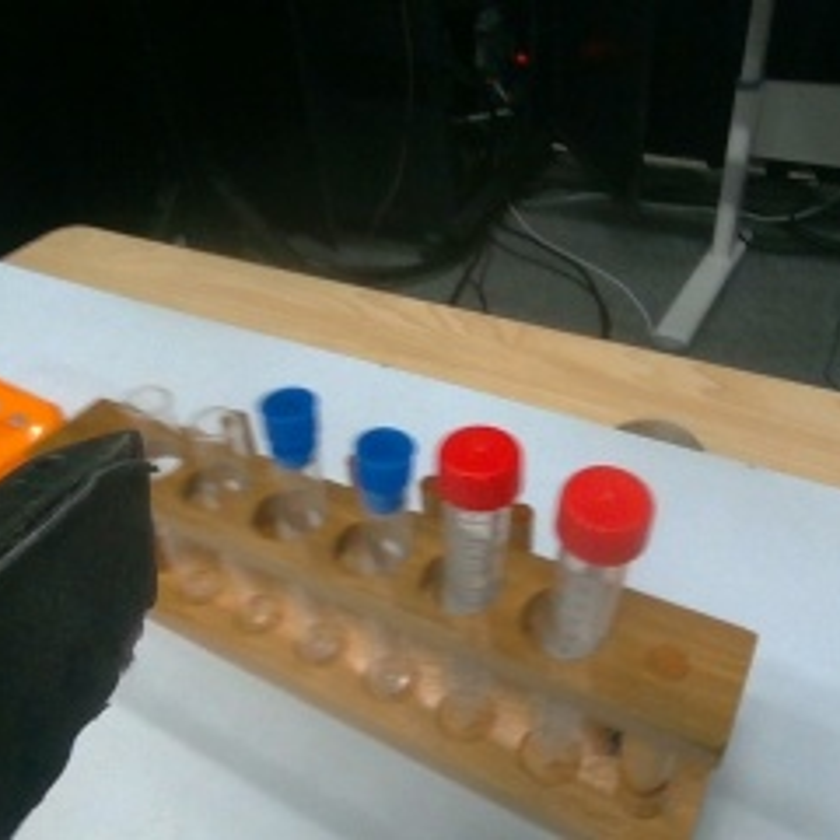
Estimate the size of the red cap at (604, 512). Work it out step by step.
Real size ≈ 2.1 cm
Edge pixels: (592, 563), (615, 471)
Size in pixels = √((615 - 592)² + (563 - 471)²) = 95 px
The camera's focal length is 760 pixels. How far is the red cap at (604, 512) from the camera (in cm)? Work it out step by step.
Depth = focal length · real size / size in pixels = 760 · 2.1 / 95 = 16.8 cm
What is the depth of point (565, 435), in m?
0.38
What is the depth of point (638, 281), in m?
1.70
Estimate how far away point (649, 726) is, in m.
0.18
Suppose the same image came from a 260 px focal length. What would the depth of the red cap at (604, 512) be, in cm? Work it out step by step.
Depth = focal length · real size / size in pixels = 260 · 2.1 / 95 = 5.7 cm
